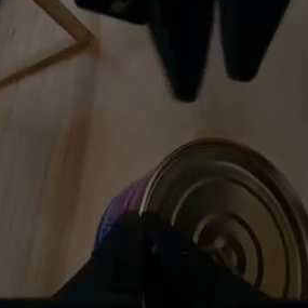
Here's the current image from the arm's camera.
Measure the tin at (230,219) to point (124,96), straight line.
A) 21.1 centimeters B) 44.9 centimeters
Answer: A)
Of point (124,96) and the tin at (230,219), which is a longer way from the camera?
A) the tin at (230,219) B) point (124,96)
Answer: B)
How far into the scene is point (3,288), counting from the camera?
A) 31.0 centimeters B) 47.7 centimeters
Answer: A)
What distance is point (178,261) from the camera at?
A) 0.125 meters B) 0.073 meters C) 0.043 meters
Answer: B)
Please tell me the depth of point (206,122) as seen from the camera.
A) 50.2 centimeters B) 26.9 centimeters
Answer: B)
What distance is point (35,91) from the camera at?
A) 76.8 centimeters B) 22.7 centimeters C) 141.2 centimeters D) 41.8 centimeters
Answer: D)
